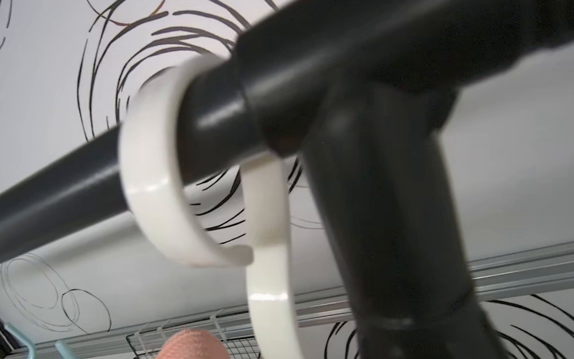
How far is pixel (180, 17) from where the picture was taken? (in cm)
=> 37.8 cm.
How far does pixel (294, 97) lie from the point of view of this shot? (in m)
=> 0.056 m.
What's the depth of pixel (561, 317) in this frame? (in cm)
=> 43.0 cm.
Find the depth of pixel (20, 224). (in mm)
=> 81 mm.
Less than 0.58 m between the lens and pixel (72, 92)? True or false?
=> True.
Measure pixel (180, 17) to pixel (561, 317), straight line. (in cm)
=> 52.9 cm.
